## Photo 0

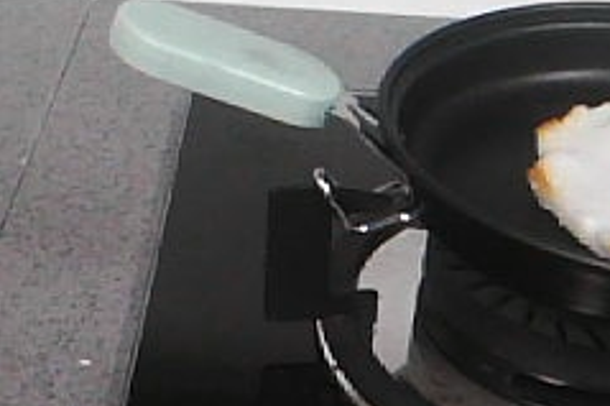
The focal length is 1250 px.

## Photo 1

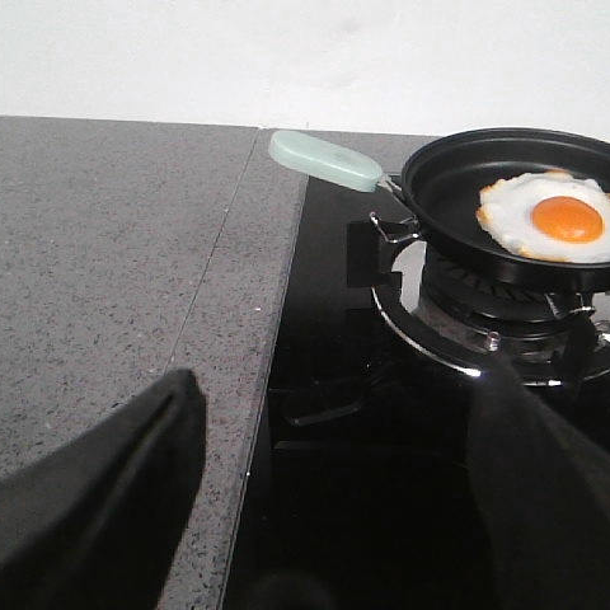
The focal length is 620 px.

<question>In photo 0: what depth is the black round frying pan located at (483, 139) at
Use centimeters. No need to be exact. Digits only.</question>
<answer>41</answer>
